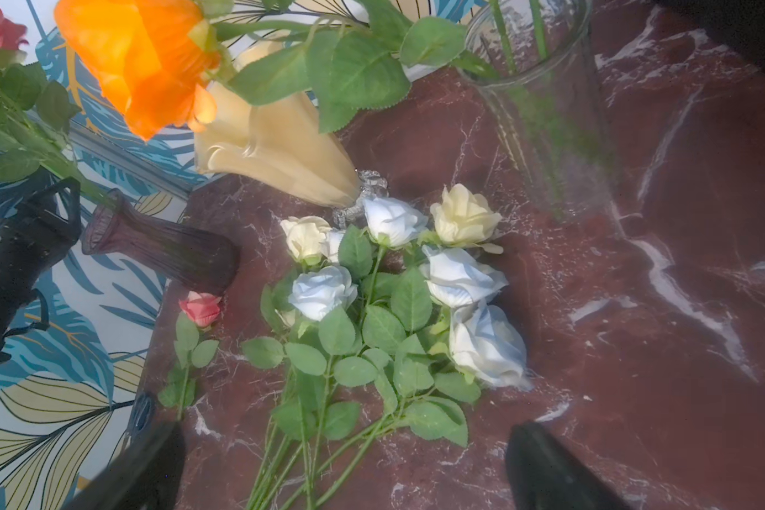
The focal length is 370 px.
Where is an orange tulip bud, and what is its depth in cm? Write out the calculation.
Pixel: (127, 22)
Edge pixels: (98, 81), (200, 10)
Size in pixels = √((200 - 98)² + (81 - 10)²) = 124 px
Real size ≈ 5.1 cm
Distance = focal length × real size / size in pixels = 370 × 5.1 / 124 = 15.2 cm
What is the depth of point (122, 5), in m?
0.147
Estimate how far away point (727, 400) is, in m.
0.255
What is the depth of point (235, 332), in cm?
60.5
